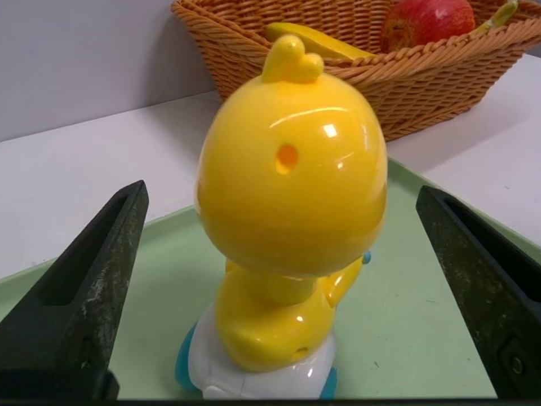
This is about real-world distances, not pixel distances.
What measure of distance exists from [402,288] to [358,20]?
13.22 inches

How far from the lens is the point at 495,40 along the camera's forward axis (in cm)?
25.1

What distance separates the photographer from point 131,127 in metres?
0.301

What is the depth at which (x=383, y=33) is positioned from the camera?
1.177ft

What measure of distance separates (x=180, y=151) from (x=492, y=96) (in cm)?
33.6

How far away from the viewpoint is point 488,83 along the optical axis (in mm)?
333

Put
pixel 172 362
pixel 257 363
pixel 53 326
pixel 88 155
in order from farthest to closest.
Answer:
pixel 88 155, pixel 172 362, pixel 257 363, pixel 53 326

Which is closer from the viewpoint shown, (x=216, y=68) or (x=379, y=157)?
(x=379, y=157)

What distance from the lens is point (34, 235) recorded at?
0.660 feet

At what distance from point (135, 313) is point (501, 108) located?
1.275ft

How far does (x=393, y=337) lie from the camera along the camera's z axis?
6.48 inches

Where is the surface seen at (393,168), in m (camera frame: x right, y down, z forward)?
(0.084, -0.024, 0.253)

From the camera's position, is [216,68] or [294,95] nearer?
[294,95]

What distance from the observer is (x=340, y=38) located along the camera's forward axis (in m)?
0.401

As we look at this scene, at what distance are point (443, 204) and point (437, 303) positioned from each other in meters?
0.092

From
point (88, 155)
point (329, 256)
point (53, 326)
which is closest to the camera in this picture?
point (53, 326)

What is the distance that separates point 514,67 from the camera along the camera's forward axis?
0.475m

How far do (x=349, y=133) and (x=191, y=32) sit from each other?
0.234 metres

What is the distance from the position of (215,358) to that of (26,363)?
6.9cm

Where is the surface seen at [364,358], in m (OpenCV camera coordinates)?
(0.040, 0.067, 0.156)

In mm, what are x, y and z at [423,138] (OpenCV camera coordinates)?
(130, -54, 314)

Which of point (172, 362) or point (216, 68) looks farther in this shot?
point (216, 68)

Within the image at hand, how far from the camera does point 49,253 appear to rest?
191mm
